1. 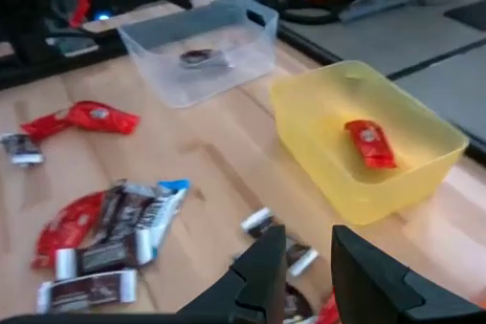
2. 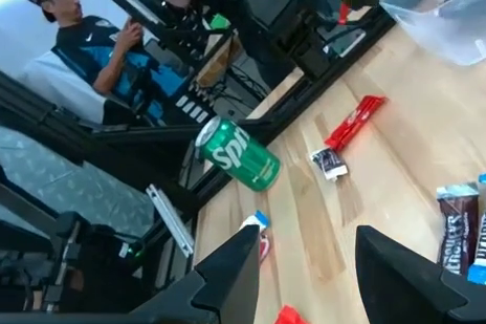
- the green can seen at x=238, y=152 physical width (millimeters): 62
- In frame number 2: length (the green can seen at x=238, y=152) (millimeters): 131
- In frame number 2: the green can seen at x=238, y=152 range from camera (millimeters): 479
